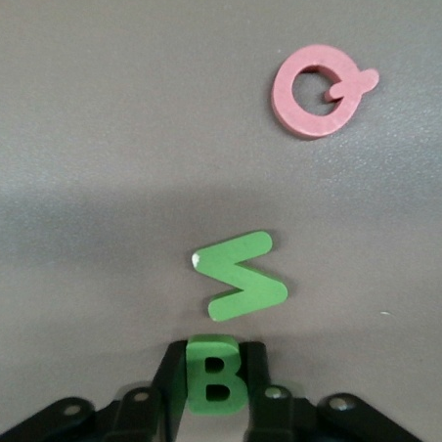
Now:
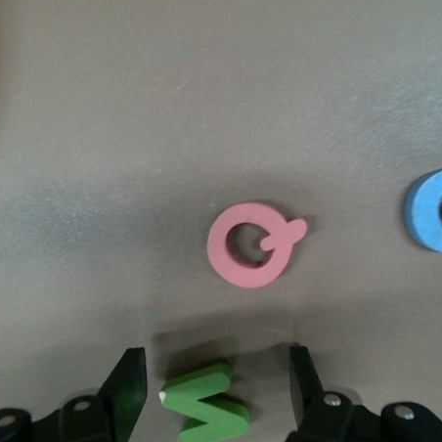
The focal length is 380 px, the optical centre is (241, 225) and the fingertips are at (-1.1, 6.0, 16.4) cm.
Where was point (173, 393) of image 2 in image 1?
[208, 255]
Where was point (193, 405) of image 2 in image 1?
[228, 269]
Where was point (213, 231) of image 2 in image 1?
[282, 71]
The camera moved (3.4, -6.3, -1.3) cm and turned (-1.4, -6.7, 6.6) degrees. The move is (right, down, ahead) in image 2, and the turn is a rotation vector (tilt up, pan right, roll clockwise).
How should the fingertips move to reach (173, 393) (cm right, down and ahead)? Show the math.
In image 1: (208, 255)
Lens distortion: small
With the camera's turn undone = (208, 255) rotated by (1.4, 6.7, -6.6) degrees = (256, 247)
Shift in y = 247 − 393 = -146 px
Pixels from centre = 247 − 225 = 22 px
Depth = (focal length × move down − pixels from centre × move ahead) ÷ shift = (380 × (-6.3) − 22 × (-1.3)) ÷ (-146) = (-2394 − (-28.6)) ÷ (-146) = -2365.4 ÷ (-146) = 16.2 cm
Right of the camera = (x − centre x) × depth ÷ focal length = (173 − 241) × 16.2 ÷ 380 = -2.9 cm
Down from the camera = (y − centre y) × depth ÷ focal length = (393 − 225) × 16.2 ÷ 380 = 7.2 cm
Offset = (right, down, depth) − fingertips = (-2.9, 7.2, 16.2) − (-1.1, 6.0, 16.4) = (-1.8, 1.2, -0.2) cm
If I closed now, would that point be between the fingertips? maybe
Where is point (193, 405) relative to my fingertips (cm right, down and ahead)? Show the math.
In image 1: (228, 269)
Lens distortion: small
With the camera's turn undone = (228, 269) rotated by (1.4, 6.7, -6.6) degrees = (277, 258)
Shift in y = 258 − 405 = -147 px
Pixels from centre = 258 − 225 = 33 px
Depth = (focal length × move down − pixels from centre × move ahead) ÷ shift = (380 × (-6.3) − 33 × (-1.3)) ÷ (-147) = (-2394 − (-42.9)) ÷ (-147) = -2351.1 ÷ (-147) = 16.0 cm
Right of the camera = (x − centre x) × depth ÷ focal length = (193 − 241) × 16.0 ÷ 380 = -2.0 cm
Down from the camera = (y − centre y) × depth ÷ focal length = (405 − 225) × 16.0 ÷ 380 = 7.6 cm
Offset = (right, down, depth) − fingertips = (-2.0, 7.6, 16.0) − (-1.1, 6.0, 16.4) = (-0.9, 1.6, -0.4) cm
If I closed now, would that point be between the fingertips? maybe
